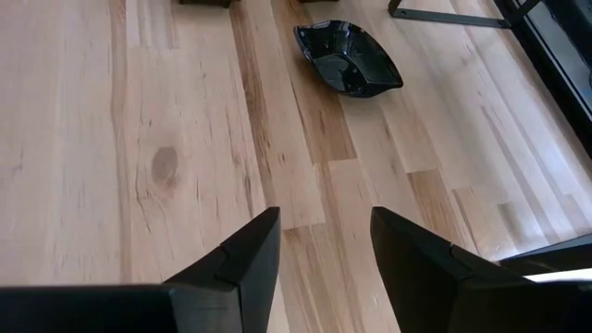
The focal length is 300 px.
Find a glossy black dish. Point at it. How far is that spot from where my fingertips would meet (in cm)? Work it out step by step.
Where the fingertips would meet: at (331, 218), depth ≈ 10.9 cm
Glossy black dish: at (350, 60), depth ≈ 28.3 cm
Ahead = object depth - fingertip depth = 28.3 - 10.9 = 17.4 cm
Right of the fingertips ≈ 3.5 cm
Down from the fingertips ≈ -11.8 cm
Distance = √(ahead² + right² + down²) = √(17.4² + 3.5² + (-11.8)²) = 21.3 cm
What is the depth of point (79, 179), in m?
0.191
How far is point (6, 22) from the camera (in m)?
0.218
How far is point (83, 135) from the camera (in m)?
0.203
